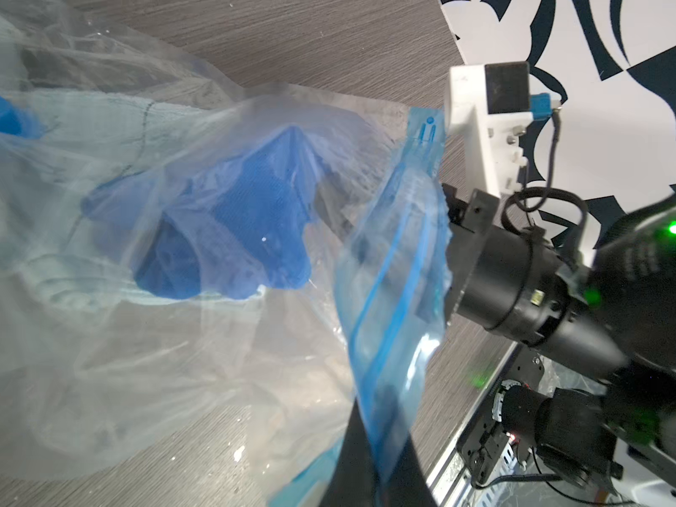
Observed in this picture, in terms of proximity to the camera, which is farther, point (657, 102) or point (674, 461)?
point (657, 102)

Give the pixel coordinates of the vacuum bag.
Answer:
(134, 351)

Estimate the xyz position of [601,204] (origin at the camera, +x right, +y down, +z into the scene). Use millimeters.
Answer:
(445, -77, 425)

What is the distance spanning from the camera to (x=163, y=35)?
263 mm

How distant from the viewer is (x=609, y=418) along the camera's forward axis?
0.135 metres

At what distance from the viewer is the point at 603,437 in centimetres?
25.7

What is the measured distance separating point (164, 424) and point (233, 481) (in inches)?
3.06

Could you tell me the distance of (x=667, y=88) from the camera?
11.56 inches

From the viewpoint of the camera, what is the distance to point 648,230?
87 mm

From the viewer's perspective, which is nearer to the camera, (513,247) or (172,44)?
(513,247)

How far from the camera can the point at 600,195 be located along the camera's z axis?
16.46 inches

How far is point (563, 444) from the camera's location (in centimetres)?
28.0

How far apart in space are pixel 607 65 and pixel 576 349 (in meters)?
0.420

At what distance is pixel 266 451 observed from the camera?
278 millimetres

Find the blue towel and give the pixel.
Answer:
(230, 237)

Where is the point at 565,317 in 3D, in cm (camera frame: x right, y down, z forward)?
(11.2, 3.0, 12.7)

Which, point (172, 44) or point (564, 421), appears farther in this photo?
point (564, 421)

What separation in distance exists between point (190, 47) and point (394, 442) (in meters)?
0.332

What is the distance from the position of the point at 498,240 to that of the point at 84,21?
0.339 metres
